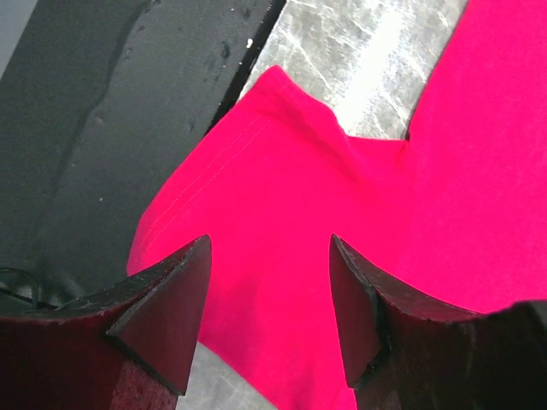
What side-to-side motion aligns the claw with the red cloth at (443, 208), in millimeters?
right: 117

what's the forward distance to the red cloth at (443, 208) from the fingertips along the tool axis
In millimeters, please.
65

